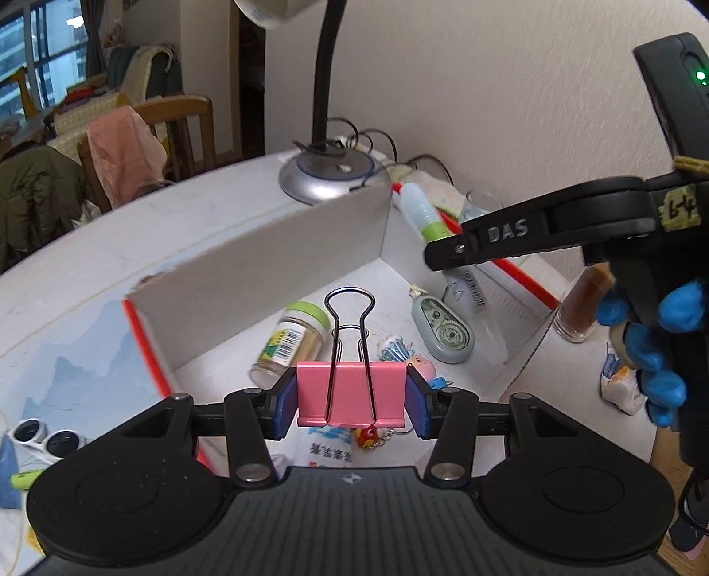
Prompt: Suppose the correction tape stays put and the brown bottle at (583,306) is blown away from it. Would the brown bottle at (583,306) drift to the right in the photo?
Response: yes

Prompt: If a cover slid in from the right edge of the image, would the brown bottle at (583,306) be hidden before or after the correction tape?
Response: before

Prompt: After mirroring the image top-to-bottom, which would appear higher, the brown bottle at (583,306) or the pink binder clip?
Response: the pink binder clip

Prompt: Leaving out the nearer of the pink binder clip and the brown bottle at (583,306) to the camera, is the pink binder clip the one left?
Response: no

Prompt: After mirroring the image top-to-bottom, is the red box at (146,341) on the right or left side?
Response: left

